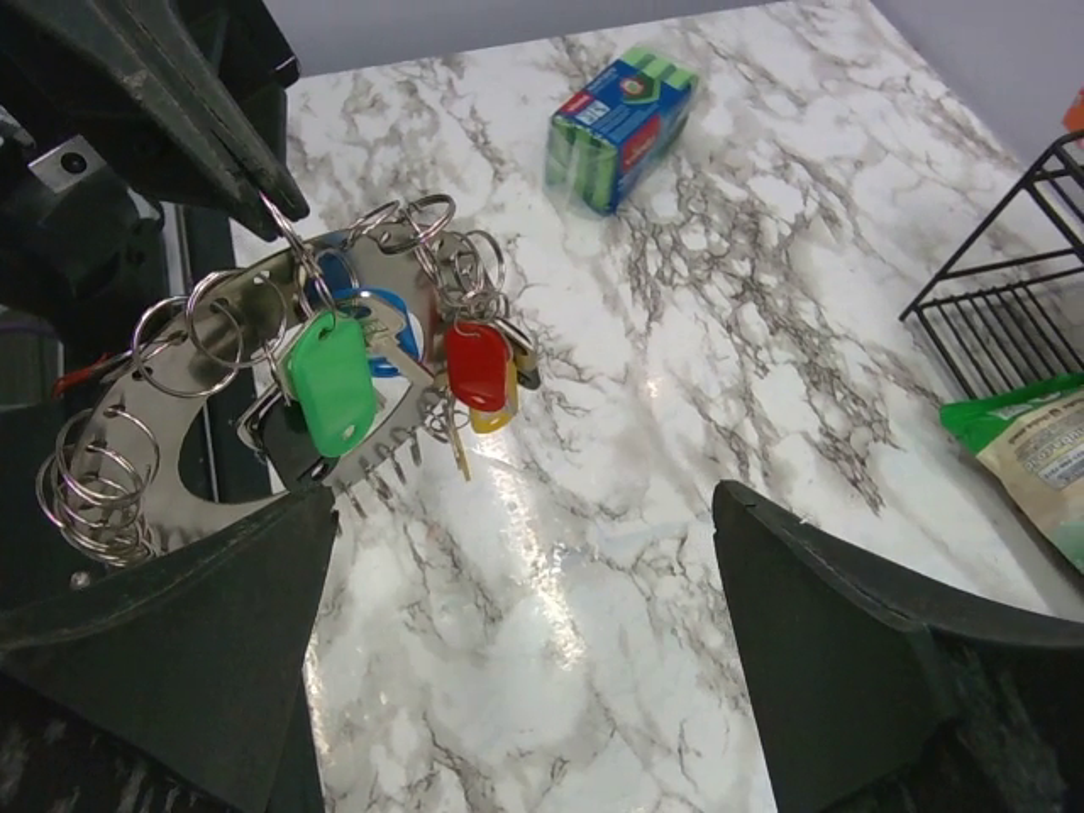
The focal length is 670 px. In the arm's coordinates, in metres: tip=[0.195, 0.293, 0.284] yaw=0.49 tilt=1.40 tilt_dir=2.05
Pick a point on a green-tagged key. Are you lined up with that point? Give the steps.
Green-tagged key: at (329, 373)
Going straight down, the gripper lands at: (502, 682)
Error right in the image ≈ -0.047 m
Error up in the image ≈ 0.032 m
Image right, in the arm's axes = (cos(yaw), sin(yaw)) = (cos(0.49), sin(0.49)) = (0.882, 0.471)
Image up, in the arm's axes = (-sin(yaw), cos(yaw)) = (-0.471, 0.882)
Move = error right × image right + error up × image up = -0.047 × (0.882, 0.471) + 0.032 × (-0.471, 0.882) = (-0.057, 0.006) m
New position = tip + move = (0.195, 0.293) + (-0.057, 0.006) = (0.138, 0.299) m
Length of the move = √((-0.057)² + 0.006²) = 0.057 m
Lined up (within 0.02 m)? 0.057 ≥ 0.02, so no
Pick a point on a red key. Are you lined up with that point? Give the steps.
Red key: at (476, 348)
Going straight down, the gripper lands at: (502, 682)
Error right in the image ≈ -0.013 m
Error up in the image ≈ 0.060 m
Image right, in the arm's axes = (cos(yaw), sin(yaw)) = (cos(0.49), sin(0.49)) = (0.882, 0.471)
Image up, in the arm's axes = (-sin(yaw), cos(yaw)) = (-0.471, 0.882)
Move = error right × image right + error up × image up = -0.013 × (0.882, 0.471) + 0.060 × (-0.471, 0.882) = (-0.040, 0.047) m
New position = tip + move = (0.195, 0.293) + (-0.040, 0.047) = (0.155, 0.340) m
Length of the move = √((-0.040)² + 0.047²) = 0.062 m
Lined up (within 0.02 m)? 0.062 ≥ 0.02, so no
